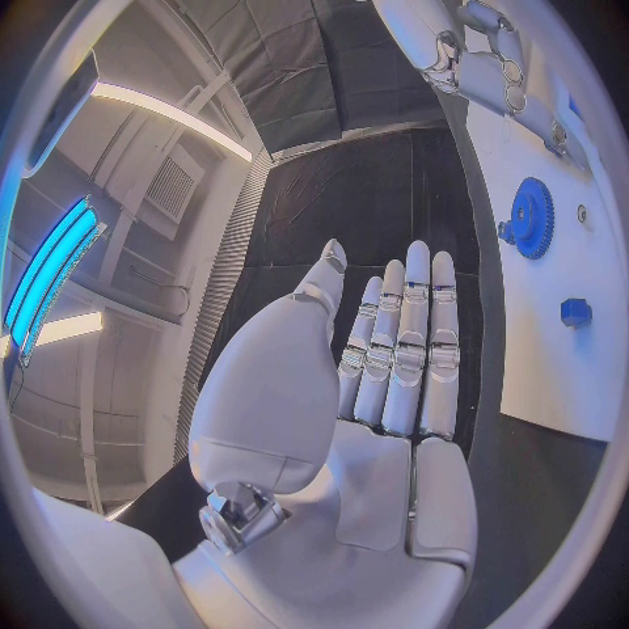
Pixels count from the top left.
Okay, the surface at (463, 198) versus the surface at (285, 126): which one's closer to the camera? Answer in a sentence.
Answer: It looks like the surface at (463, 198) is nearer.
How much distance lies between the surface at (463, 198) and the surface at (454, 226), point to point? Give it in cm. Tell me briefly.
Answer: Straight line: 13.7 cm.
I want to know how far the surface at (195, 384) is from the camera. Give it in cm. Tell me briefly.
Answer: About 129.9 cm from the camera.
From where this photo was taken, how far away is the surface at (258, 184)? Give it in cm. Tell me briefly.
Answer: 145.7 cm or so.
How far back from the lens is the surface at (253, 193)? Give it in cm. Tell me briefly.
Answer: Estimated at 146.1 cm.
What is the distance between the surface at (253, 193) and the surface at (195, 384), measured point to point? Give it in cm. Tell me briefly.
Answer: Roughly 147.7 cm.
